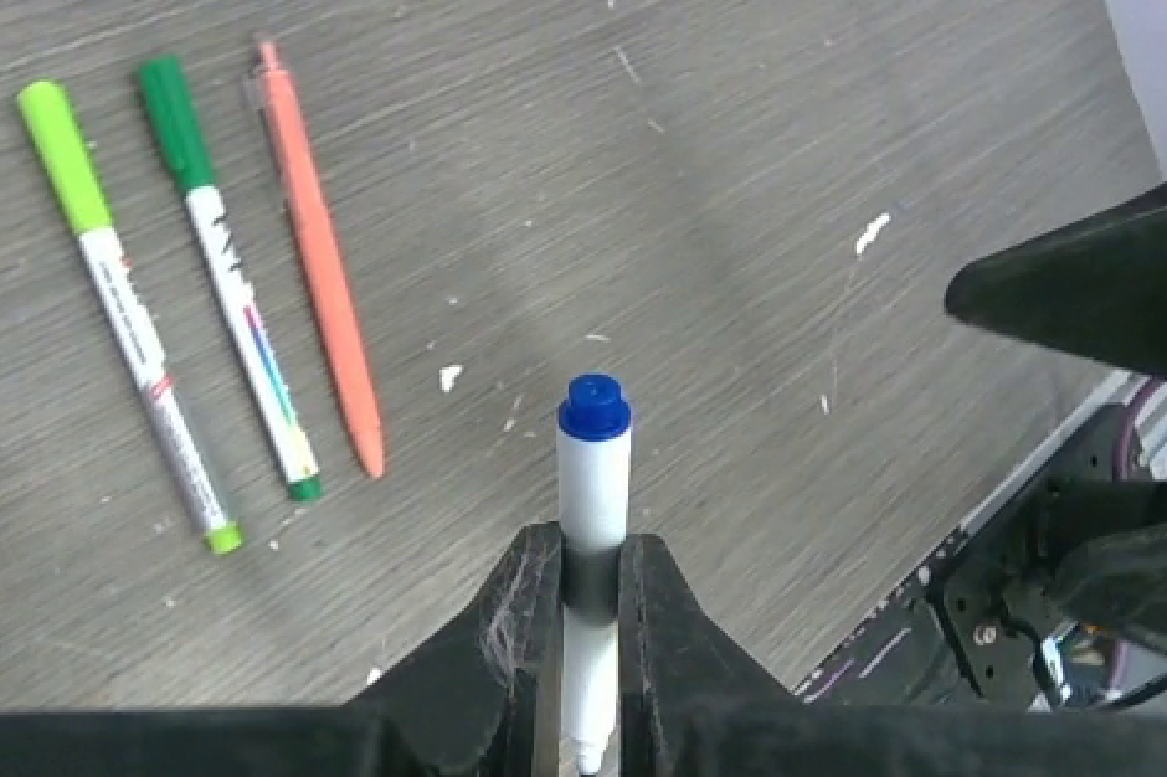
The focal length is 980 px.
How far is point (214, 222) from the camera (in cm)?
29.3
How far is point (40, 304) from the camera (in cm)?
27.4
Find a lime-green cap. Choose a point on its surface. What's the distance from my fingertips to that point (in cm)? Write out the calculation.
Where the fingertips would meet: at (574, 542), depth ≈ 14.9 cm
Lime-green cap: at (45, 105), depth ≈ 26.7 cm
Forward = object depth - fingertip depth = 26.7 - 14.9 = 11.8 cm
Right of the fingertips ≈ -14.8 cm
Down from the fingertips ≈ -10.7 cm
Distance = sqrt(forward^2 + right^2 + down^2) = sqrt(11.8^2 + (-14.8)^2 + (-10.7)^2) = 21.7 cm
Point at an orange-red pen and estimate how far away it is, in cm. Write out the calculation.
Position in the image: (286, 130)
Edges: (264, 40), (377, 475)
Size in pixels = sqrt((377 - 264)^2 + (475 - 40)^2) = 449 px
Actual size ≈ 14.3 cm
Distance = focal length * actual size / size in pixels = 980 * 14.3 / 449 = 31.2 cm
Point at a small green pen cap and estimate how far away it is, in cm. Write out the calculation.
Position in the image: (160, 78)
Edges: (154, 57), (194, 188)
Size in pixels = sqrt((194 - 154)^2 + (188 - 57)^2) = 137 px
Actual size ≈ 3.9 cm
Distance = focal length * actual size / size in pixels = 980 * 3.9 / 137 = 27.9 cm
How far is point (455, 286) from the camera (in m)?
0.35
